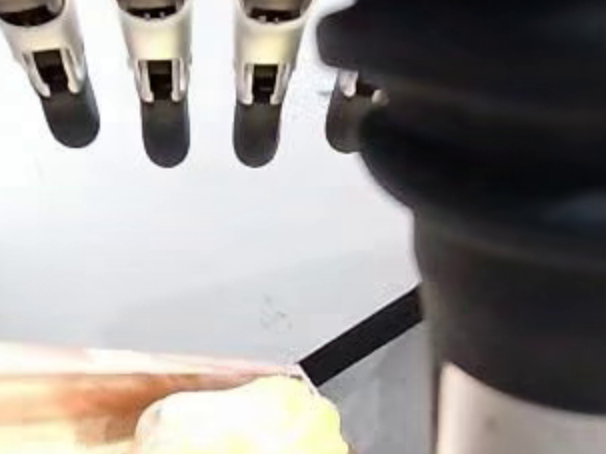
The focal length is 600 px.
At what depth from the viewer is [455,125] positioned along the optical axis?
0.219ft

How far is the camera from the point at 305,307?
0.78 meters

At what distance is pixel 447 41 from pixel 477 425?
0.04 m

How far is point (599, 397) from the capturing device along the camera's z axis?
67 millimetres

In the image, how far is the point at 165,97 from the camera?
0.21 metres

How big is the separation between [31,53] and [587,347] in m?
0.13

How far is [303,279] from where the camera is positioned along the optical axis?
0.80 metres

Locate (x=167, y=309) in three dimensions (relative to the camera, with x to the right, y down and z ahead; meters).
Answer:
(-0.185, 0.111, 0.801)

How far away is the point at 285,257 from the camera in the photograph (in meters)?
0.81

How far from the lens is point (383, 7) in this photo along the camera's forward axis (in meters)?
0.07

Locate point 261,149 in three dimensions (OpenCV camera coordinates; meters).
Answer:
(-0.017, -0.030, 0.244)

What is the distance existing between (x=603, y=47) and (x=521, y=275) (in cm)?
2.2

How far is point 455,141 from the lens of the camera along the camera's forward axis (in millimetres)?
67

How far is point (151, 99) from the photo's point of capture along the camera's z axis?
207mm

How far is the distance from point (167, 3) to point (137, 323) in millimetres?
686

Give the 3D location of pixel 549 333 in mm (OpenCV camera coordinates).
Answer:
(25, 11, 65)
